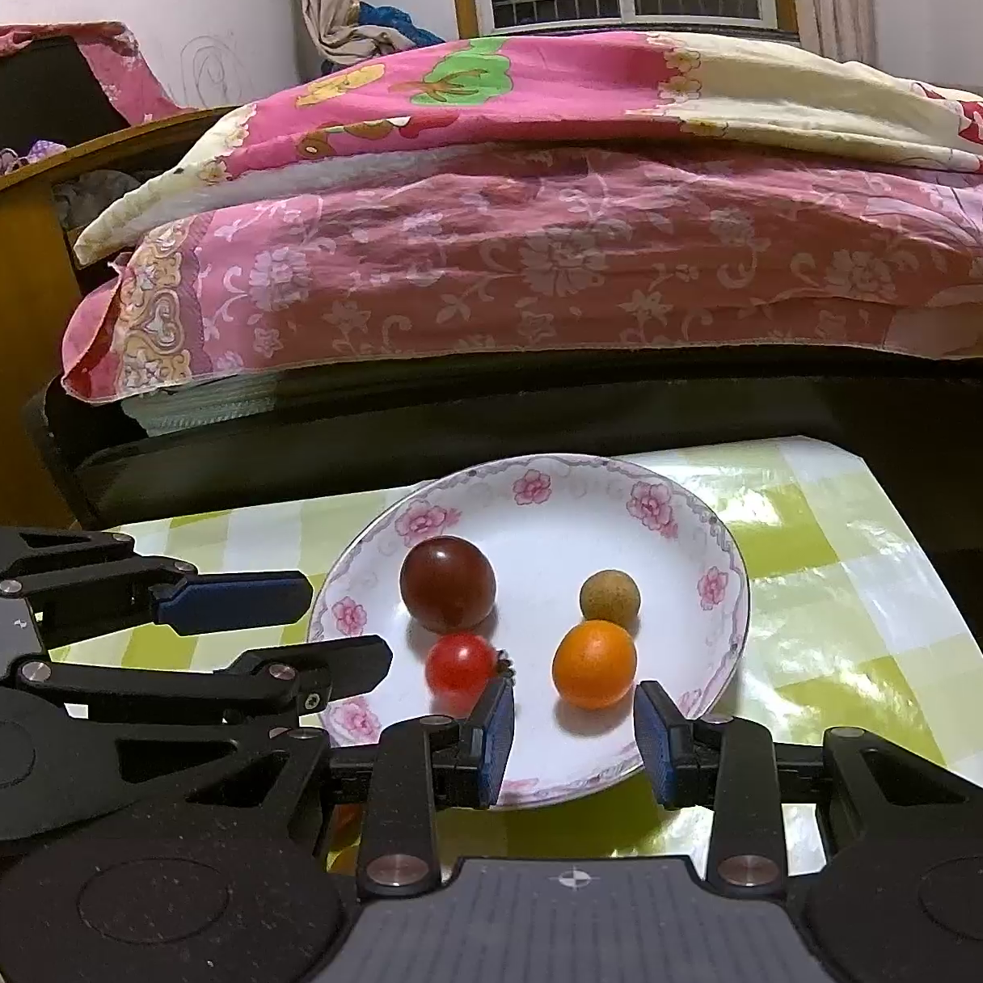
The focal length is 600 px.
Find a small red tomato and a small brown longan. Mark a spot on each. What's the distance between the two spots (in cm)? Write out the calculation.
Small red tomato: at (459, 663), depth ≈ 21.7 cm
Small brown longan: at (611, 598), depth ≈ 24.0 cm
Difference in the image plane ≈ 6.2 cm
Depth difference = 24.0 − 21.7 = 2.3 cm
Distance = √(difference in the image plane² + depth difference²) = √(6.2² + 2.3²) = 6.6 cm
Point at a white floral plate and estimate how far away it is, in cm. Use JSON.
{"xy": [688, 513], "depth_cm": 26.3}
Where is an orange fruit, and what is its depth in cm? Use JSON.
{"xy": [595, 663], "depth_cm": 21.1}
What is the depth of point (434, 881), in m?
0.056
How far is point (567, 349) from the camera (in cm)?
31.8
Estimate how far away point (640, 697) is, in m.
0.130
